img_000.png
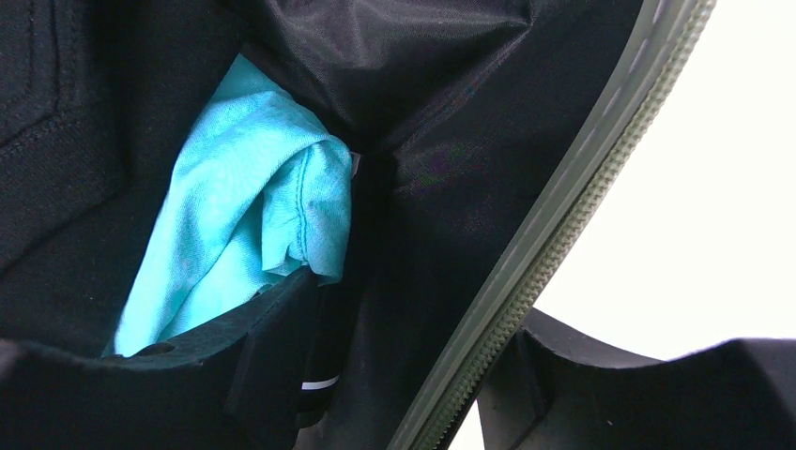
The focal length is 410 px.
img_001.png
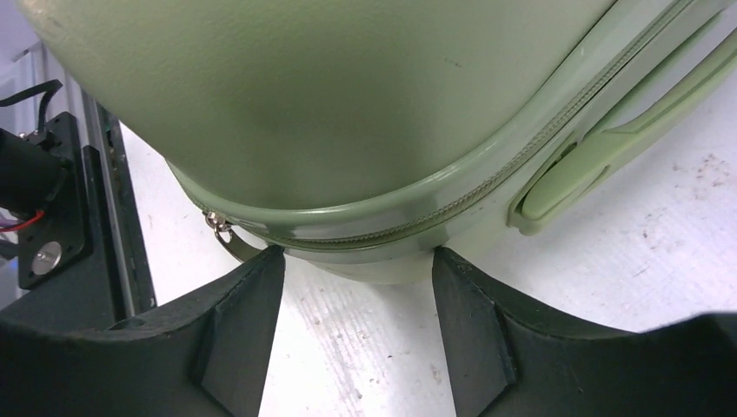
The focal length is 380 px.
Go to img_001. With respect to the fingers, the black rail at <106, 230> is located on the left.
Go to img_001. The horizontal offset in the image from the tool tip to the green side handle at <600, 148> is 3.8 in to the right.
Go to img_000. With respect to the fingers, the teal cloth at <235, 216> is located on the left.
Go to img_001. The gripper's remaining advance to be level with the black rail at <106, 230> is 4.6 in.
